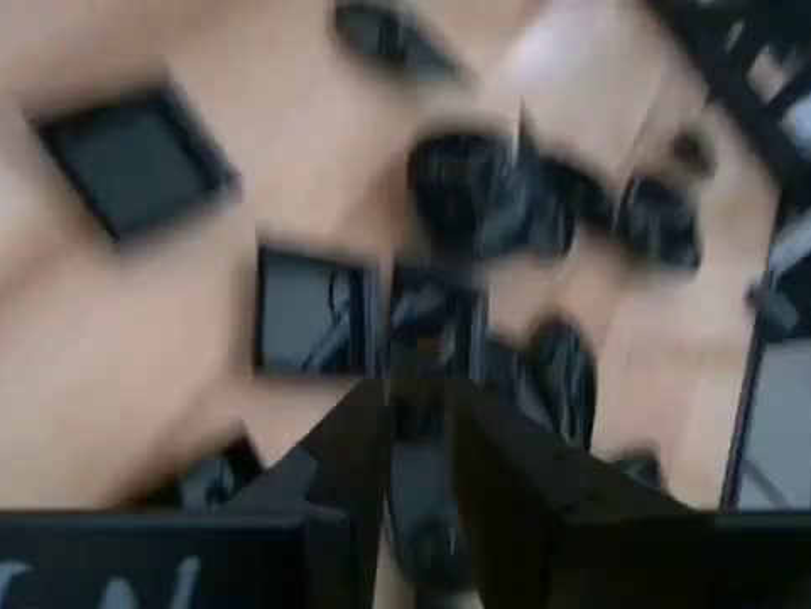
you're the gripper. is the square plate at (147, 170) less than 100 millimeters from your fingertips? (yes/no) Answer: no
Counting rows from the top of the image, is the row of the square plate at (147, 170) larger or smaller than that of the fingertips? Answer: smaller
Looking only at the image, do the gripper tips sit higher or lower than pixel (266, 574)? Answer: higher
